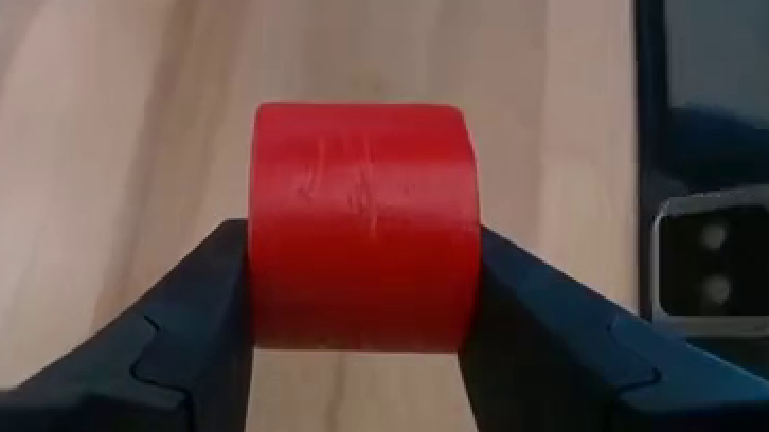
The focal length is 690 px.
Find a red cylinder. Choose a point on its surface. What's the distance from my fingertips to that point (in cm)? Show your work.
Where the fingertips would meet: at (349, 264), depth: about 11.0 cm
Red cylinder: at (361, 214), depth: about 9.0 cm
Ahead = object depth - fingertip depth = 9.0 - 11.0 = -2.0 cm
Right of the fingertips: about 0.0 cm
Down from the fingertips: about -1.0 cm
Total distance = sqrt(ahead^2 + right^2 + down^2) = sqrt((-2.0)^2 + 0.0^2 + (-1.0)^2) = 2.2 cm
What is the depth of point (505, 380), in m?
0.081
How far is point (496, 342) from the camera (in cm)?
8.3
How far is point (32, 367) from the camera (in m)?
0.169
